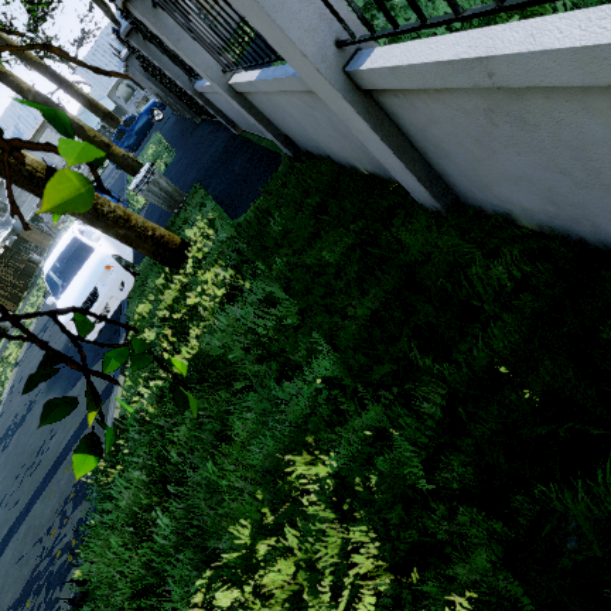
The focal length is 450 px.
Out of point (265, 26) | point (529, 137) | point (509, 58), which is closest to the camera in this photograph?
point (509, 58)

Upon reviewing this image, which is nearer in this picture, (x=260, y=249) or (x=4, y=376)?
(x=260, y=249)

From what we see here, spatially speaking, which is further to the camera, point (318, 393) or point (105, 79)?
point (105, 79)

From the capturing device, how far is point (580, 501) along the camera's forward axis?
158cm

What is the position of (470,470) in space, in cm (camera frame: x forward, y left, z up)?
(199, -77, -77)

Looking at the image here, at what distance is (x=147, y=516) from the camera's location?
413 cm

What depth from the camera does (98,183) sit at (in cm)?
97

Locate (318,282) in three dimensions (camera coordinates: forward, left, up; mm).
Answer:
(4090, -142, 200)

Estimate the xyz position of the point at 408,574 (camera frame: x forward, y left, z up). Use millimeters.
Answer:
(1984, -476, -1245)

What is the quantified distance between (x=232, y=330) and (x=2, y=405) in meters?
14.4

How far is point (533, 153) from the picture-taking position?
186 centimetres

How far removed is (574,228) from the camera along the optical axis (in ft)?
7.10

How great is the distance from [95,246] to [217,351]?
654cm

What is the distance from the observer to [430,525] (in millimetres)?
1985

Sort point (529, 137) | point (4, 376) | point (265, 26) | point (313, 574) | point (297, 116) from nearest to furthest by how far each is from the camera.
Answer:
1. point (529, 137)
2. point (313, 574)
3. point (265, 26)
4. point (297, 116)
5. point (4, 376)

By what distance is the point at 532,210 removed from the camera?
92.9 inches

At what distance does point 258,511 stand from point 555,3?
4.19 metres

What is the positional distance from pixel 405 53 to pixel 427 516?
2.13 m

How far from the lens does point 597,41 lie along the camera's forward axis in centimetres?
113

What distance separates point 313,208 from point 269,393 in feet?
7.70

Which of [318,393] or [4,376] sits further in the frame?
[4,376]

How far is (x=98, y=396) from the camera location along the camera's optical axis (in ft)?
4.15

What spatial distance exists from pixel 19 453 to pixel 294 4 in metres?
10.6
